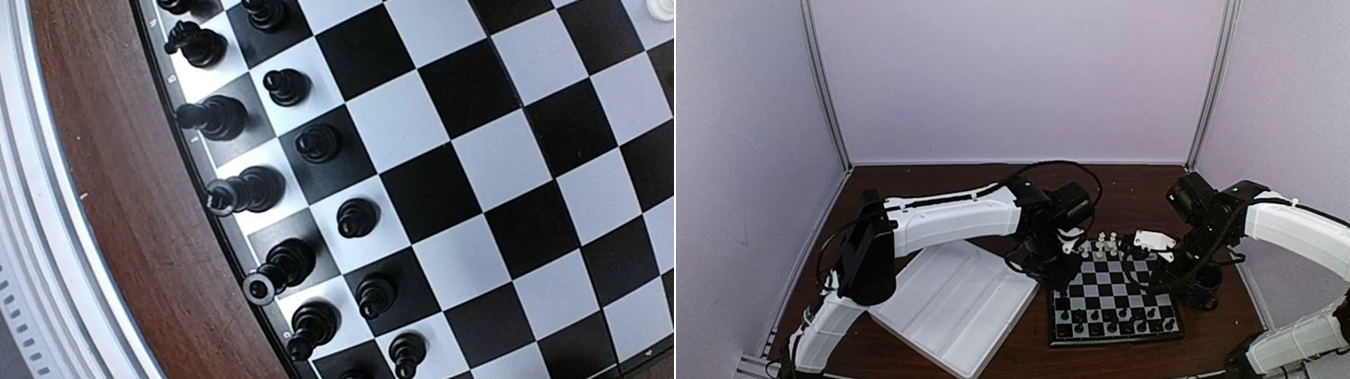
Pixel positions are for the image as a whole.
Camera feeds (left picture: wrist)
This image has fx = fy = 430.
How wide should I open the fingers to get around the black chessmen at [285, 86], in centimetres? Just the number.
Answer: 1.5
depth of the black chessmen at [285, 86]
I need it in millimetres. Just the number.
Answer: 155
